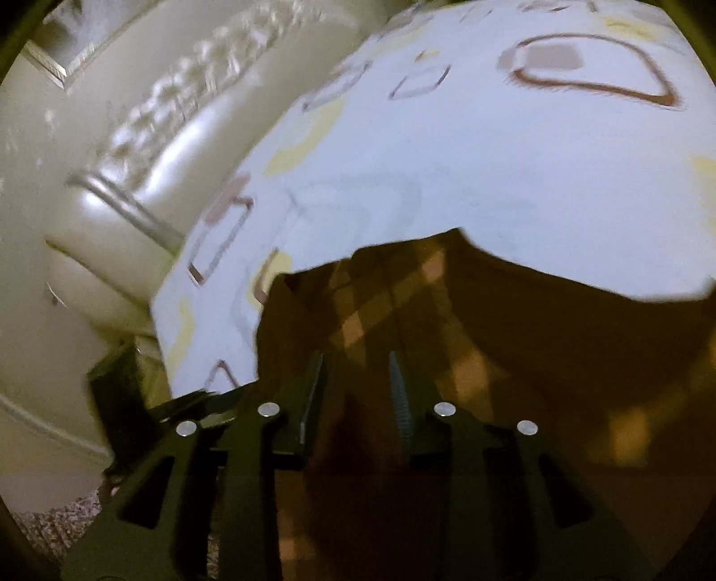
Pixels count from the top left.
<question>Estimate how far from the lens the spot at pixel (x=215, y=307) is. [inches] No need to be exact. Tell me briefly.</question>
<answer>Seen from the camera, the spot at pixel (x=215, y=307) lies at a depth of 15 in.</answer>
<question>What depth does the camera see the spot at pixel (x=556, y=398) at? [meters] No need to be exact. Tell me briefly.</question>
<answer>The range from the camera to the spot at pixel (x=556, y=398) is 0.09 m.</answer>
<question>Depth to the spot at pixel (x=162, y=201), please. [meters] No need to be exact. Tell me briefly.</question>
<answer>In this image, the depth of the spot at pixel (x=162, y=201) is roughly 0.67 m.</answer>
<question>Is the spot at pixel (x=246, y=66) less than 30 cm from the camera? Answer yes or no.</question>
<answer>no</answer>
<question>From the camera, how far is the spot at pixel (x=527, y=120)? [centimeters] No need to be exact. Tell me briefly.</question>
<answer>The estimated depth of the spot at pixel (x=527, y=120) from the camera is 18 cm.</answer>
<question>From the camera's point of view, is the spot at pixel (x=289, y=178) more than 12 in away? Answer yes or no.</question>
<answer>yes</answer>
